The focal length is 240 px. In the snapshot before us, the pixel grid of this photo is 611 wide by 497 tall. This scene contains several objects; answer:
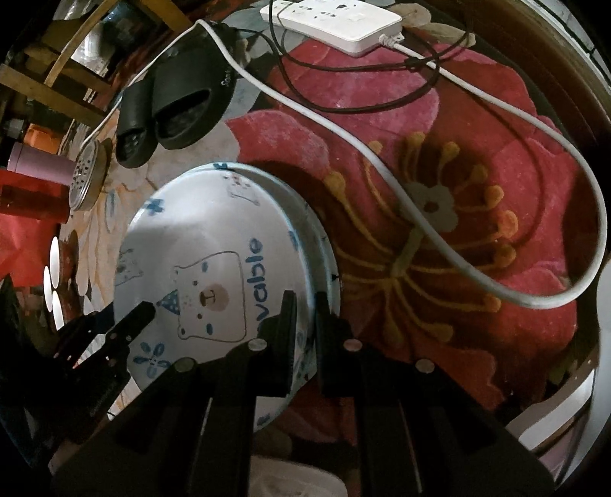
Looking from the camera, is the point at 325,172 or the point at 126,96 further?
the point at 126,96

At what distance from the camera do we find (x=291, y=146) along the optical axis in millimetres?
195

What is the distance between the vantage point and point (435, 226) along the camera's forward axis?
0.16 m

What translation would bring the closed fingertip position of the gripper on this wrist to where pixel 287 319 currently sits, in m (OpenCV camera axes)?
(-0.007, -0.004, -0.032)

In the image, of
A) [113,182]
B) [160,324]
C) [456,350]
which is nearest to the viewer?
[456,350]

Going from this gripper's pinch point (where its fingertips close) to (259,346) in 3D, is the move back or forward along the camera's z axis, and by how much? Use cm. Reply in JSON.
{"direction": "back", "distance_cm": 5.2}

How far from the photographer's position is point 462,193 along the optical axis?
15.2 centimetres

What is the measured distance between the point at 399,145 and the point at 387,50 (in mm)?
128

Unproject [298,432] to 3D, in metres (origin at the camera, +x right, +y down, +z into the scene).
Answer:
(-0.003, 0.181, 0.170)

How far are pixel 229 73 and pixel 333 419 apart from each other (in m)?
0.38

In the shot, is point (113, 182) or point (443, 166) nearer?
point (443, 166)

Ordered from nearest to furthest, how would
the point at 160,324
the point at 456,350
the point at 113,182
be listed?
the point at 456,350, the point at 160,324, the point at 113,182

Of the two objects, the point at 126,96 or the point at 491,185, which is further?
the point at 126,96

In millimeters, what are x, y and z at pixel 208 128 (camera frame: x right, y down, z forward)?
(-102, -126, 220)

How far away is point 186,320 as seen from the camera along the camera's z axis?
0.17m

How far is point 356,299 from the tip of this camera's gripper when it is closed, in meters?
0.06

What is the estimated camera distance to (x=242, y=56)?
22.7 cm

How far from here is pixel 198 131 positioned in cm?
21.5

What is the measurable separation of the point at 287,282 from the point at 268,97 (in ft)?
0.62

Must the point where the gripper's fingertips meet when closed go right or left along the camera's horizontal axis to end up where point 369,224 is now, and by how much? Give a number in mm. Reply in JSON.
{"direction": "right", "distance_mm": 50}

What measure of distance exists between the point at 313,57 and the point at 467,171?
19.7 centimetres

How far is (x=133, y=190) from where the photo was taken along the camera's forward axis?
0.26 m

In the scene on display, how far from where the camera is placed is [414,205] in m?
0.14

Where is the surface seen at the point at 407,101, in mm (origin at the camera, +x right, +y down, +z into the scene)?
(95, -127, 166)

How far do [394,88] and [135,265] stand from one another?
11.34 inches

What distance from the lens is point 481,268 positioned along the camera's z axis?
0.14m

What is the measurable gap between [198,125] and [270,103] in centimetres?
8.0
